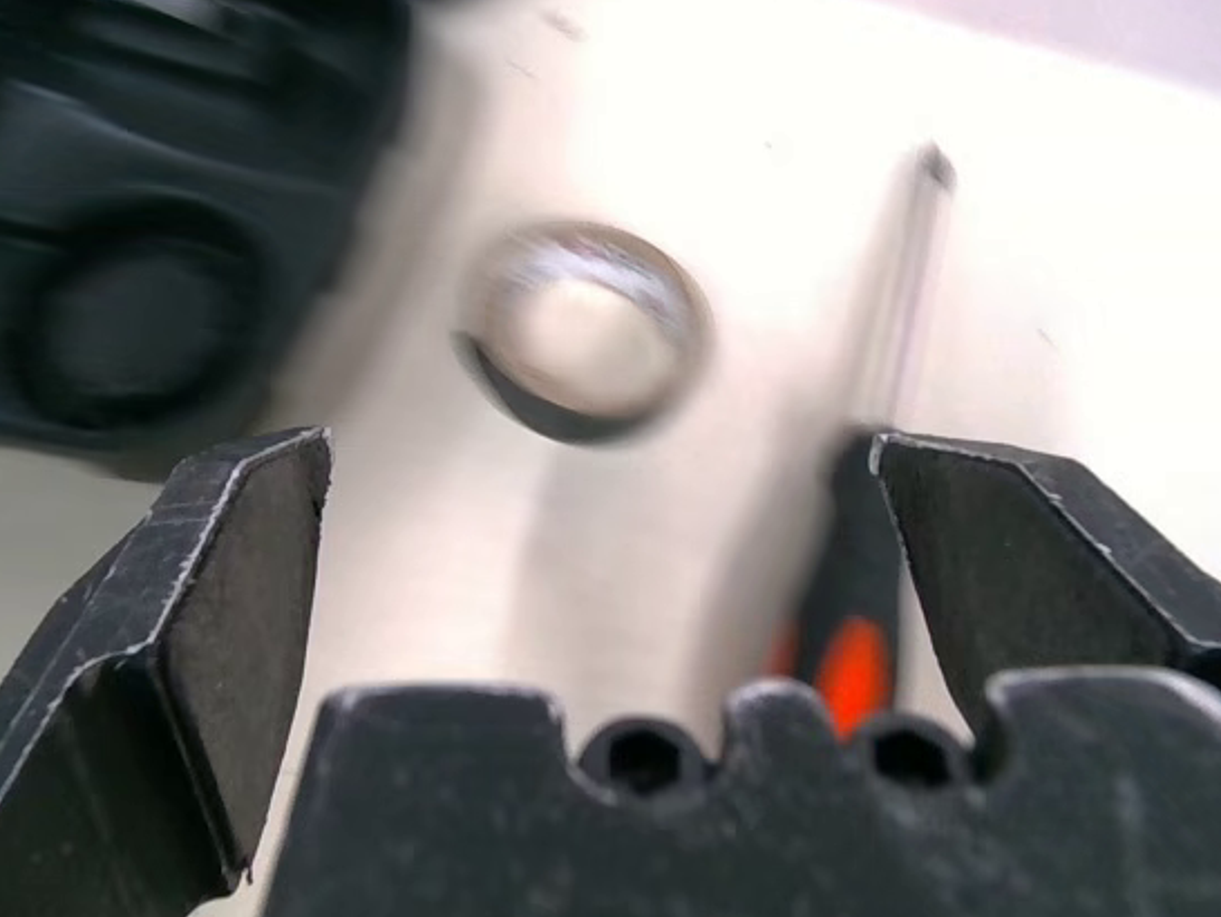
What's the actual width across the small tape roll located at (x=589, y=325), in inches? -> It's about 2.0 inches across.
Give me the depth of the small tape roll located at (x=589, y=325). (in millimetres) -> Its depth is about 196 millimetres.
